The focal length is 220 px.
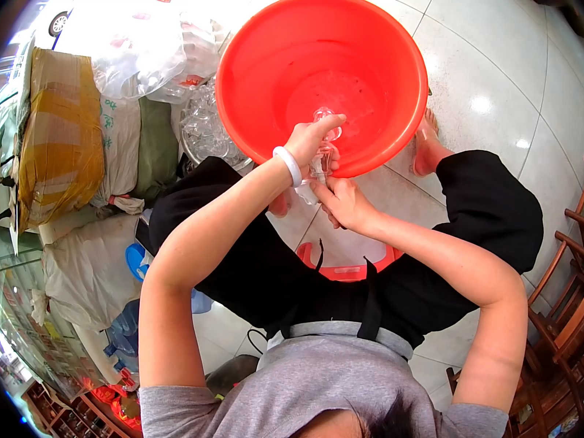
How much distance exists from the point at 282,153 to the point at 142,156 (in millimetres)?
600

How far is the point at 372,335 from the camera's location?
29.5 cm

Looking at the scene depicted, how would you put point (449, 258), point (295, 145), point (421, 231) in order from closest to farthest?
point (449, 258) < point (421, 231) < point (295, 145)

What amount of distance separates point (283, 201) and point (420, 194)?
425mm

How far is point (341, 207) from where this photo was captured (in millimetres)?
294

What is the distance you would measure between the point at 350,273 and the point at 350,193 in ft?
0.986

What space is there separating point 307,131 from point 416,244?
201mm

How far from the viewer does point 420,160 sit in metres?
0.509

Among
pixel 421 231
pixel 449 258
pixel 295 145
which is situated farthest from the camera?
pixel 295 145

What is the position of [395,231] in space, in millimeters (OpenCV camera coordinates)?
(129, 16, 259)

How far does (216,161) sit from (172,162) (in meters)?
0.372

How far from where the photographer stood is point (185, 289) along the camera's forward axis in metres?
0.242

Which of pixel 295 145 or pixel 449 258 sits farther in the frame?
pixel 295 145

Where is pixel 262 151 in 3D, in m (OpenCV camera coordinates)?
(-0.054, -0.120, 0.386)

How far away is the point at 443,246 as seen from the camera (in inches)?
8.74

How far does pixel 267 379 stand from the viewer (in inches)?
8.06

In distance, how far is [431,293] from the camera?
1.014 ft

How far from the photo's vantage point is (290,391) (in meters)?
0.184

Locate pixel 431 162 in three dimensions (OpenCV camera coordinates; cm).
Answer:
(34.1, -14.0, 46.3)

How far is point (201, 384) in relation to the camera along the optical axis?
182mm

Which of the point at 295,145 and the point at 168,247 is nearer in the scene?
the point at 168,247

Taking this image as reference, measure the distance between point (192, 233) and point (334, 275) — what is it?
1.253 feet
